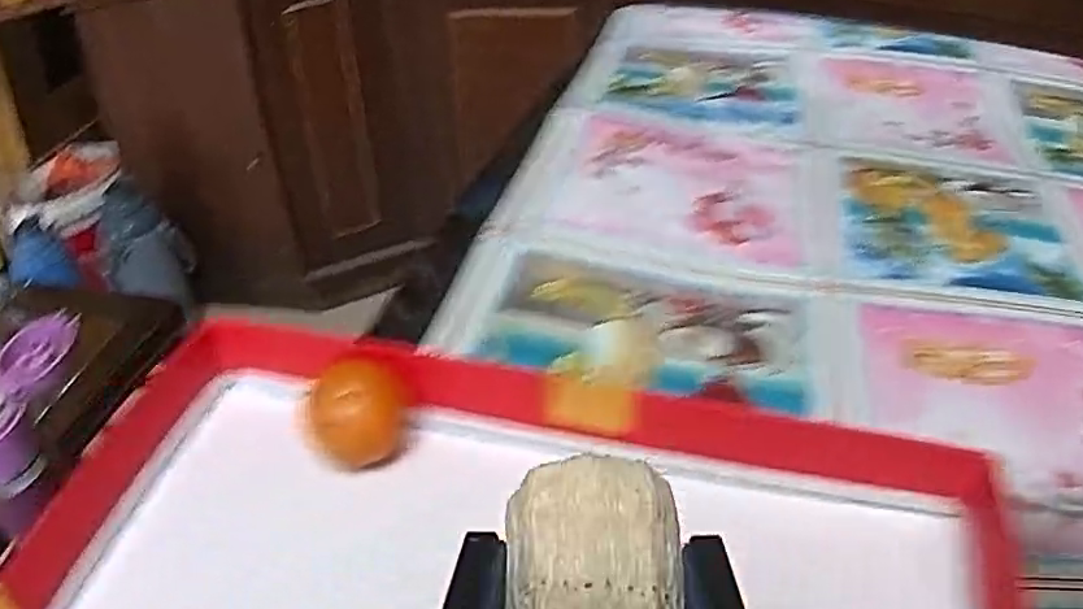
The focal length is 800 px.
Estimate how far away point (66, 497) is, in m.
0.186
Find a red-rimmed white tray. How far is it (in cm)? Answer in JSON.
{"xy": [201, 582], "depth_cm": 20.0}
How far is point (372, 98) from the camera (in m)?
1.406
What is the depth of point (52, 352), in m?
0.405
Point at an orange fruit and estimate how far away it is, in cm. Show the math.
Pixel: (353, 400)
Edge pixels: (356, 356), (356, 469)
Size in the image = 469 − 356 = 113 px
Physical size ≈ 3.3 cm
Distance from the camera = focal length × physical size ÷ size in the image = 800 × 3.3 ÷ 113 = 23.4 cm
